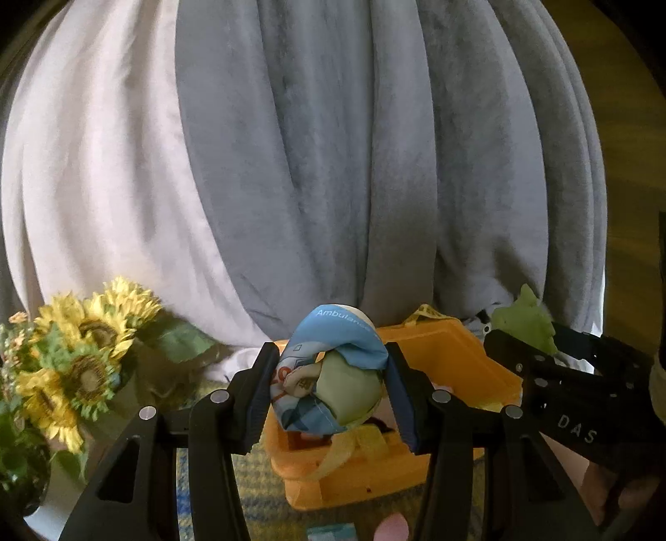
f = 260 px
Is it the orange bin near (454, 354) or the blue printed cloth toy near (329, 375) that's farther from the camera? The orange bin.
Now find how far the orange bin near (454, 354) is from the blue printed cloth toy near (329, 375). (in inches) Roughly 12.7 inches.
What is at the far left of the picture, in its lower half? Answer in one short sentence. It is a bunch of yellow sunflowers with green leaves.
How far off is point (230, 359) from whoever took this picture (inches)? Roughly 17.3 inches.
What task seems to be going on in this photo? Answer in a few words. Moving items with an orange bin
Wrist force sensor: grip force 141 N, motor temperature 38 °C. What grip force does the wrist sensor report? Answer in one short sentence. The grip force is 141 N.
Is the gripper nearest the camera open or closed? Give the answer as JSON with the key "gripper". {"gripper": "closed"}
